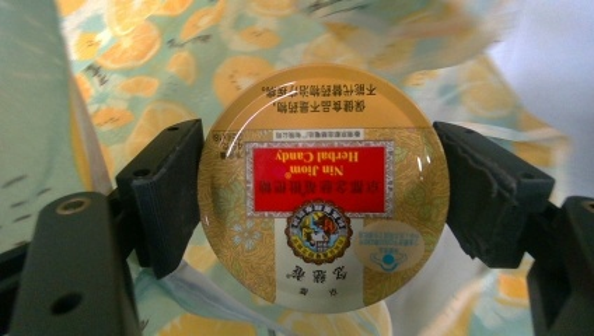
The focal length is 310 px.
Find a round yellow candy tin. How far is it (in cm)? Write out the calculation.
Position in the image: (324, 182)
Endpoints: (199, 188), (449, 188)
Size in the image = 449 - 199 = 250 px
Physical size ≈ 6.6 cm
Distance = focal length * physical size / size in the image = 310 * 6.6 / 250 = 8.2 cm
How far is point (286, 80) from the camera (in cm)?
7.9
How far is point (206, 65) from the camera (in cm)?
22.4
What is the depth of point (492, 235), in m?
0.072
